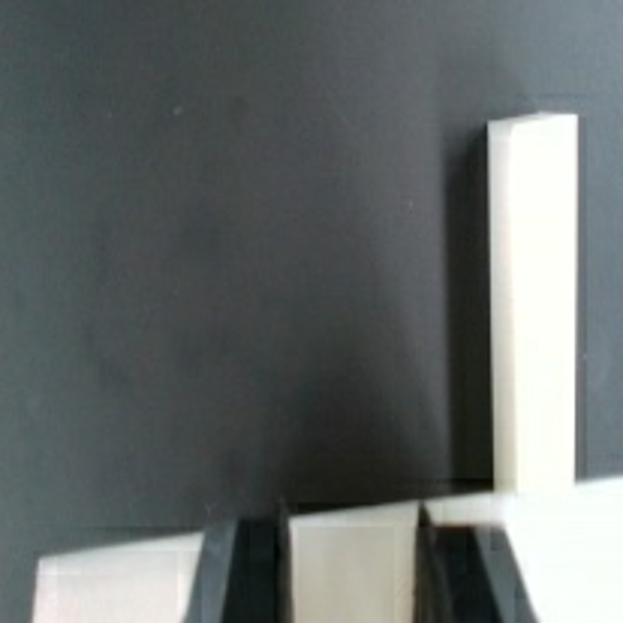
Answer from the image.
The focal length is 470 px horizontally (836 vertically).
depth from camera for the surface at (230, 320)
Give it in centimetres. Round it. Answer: 20 cm.
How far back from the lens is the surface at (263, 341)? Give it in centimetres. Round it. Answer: 20 cm.
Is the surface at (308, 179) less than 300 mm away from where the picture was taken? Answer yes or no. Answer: Yes.
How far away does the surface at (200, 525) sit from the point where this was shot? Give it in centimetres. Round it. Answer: 22 cm.
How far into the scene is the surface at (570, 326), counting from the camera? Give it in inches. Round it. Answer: 6 in.
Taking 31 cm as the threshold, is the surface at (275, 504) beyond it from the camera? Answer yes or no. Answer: No.
